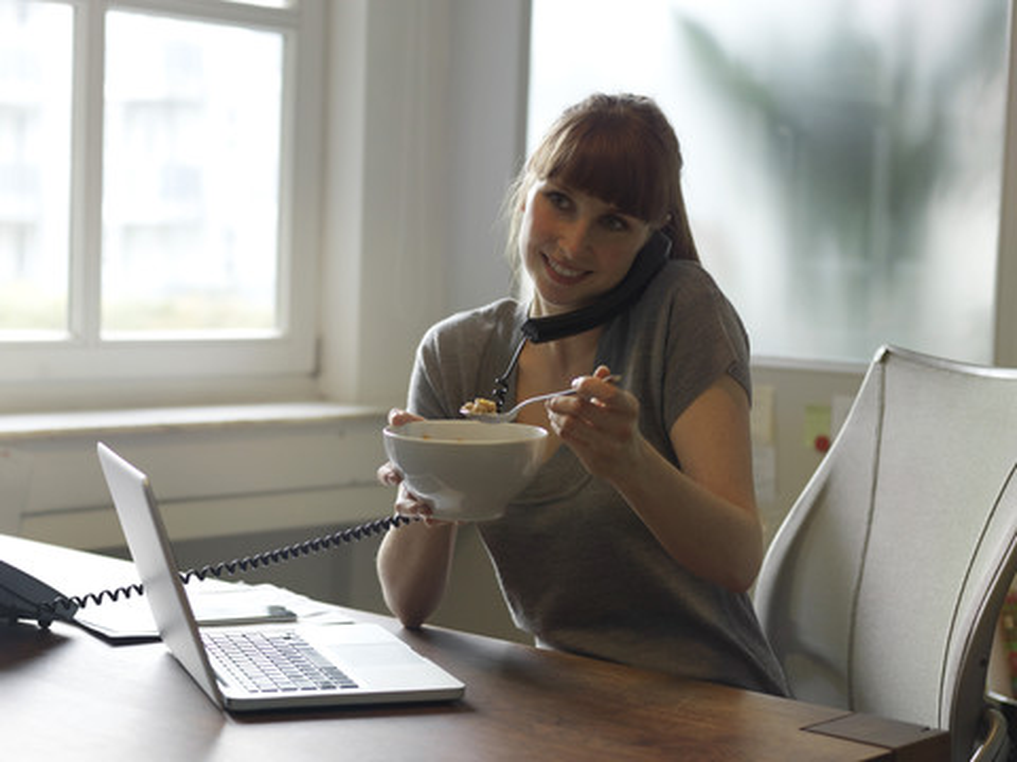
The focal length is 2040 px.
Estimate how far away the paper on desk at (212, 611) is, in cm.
258.2
